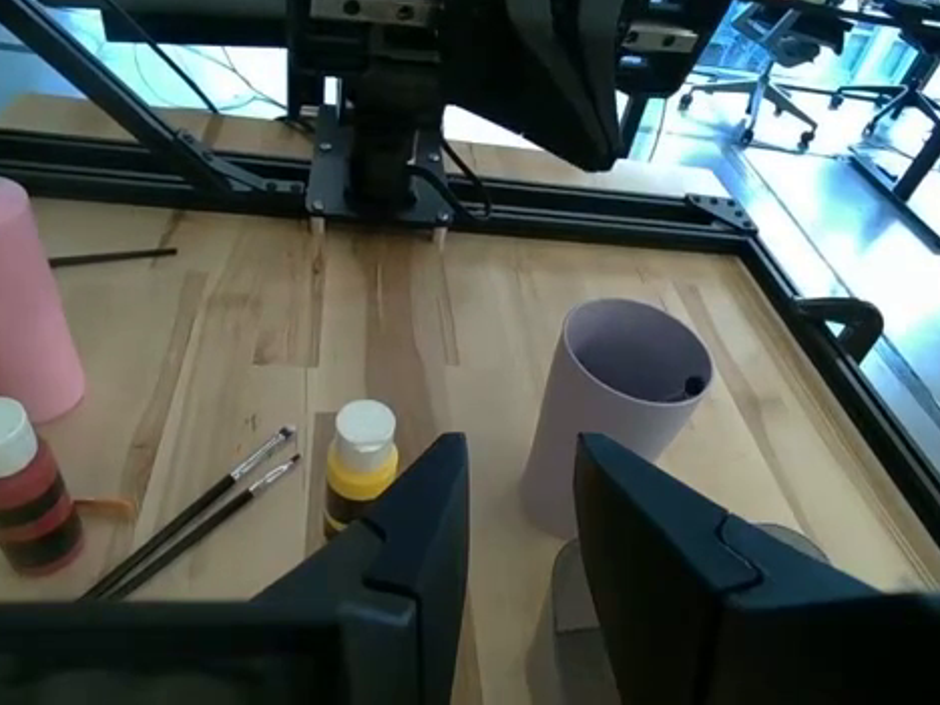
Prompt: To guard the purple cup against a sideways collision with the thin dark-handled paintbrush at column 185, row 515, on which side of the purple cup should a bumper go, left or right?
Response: left

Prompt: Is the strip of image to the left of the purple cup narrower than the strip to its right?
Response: no

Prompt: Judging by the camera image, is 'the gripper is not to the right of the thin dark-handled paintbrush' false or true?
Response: false

